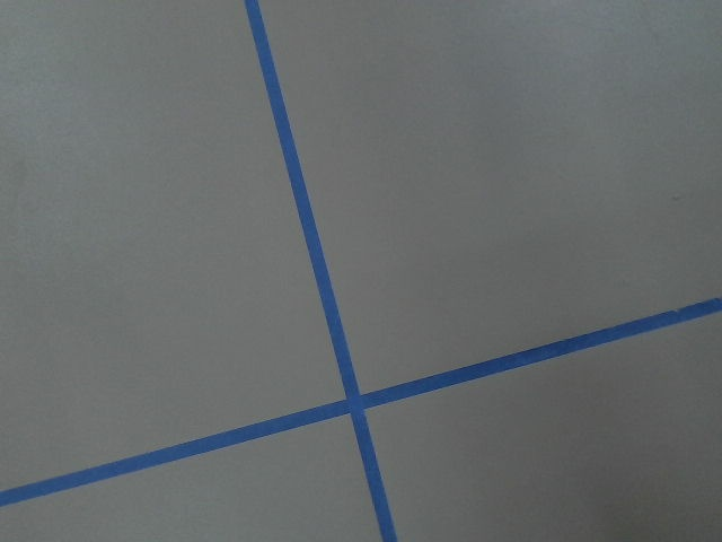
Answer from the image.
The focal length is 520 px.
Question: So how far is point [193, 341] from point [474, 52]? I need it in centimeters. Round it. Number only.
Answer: 29

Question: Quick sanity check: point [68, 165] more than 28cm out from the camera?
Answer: Yep.

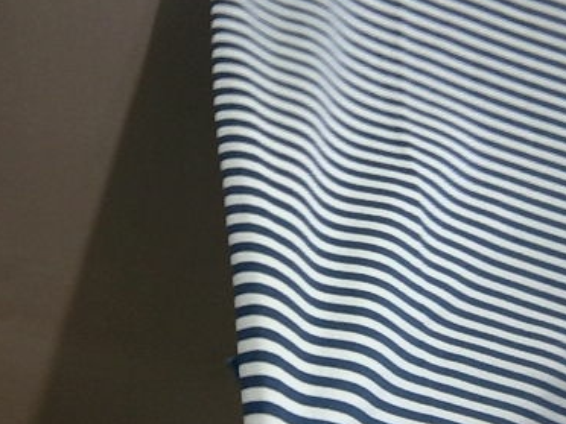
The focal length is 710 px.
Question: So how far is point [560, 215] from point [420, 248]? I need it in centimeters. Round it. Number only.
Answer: 7

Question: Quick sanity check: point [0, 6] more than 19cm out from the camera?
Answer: Yep.

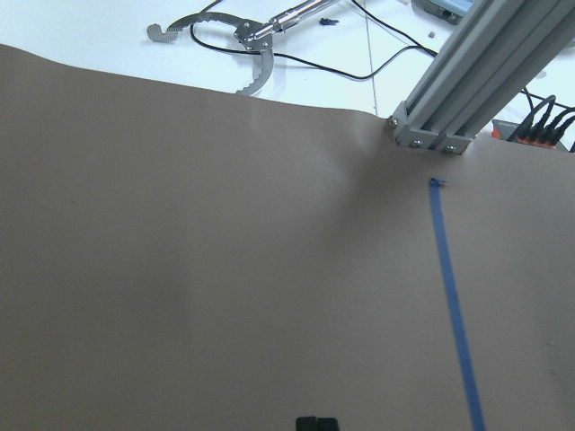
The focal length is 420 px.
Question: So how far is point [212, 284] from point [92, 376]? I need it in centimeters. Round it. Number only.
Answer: 9

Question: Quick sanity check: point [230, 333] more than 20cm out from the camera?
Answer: Yep.

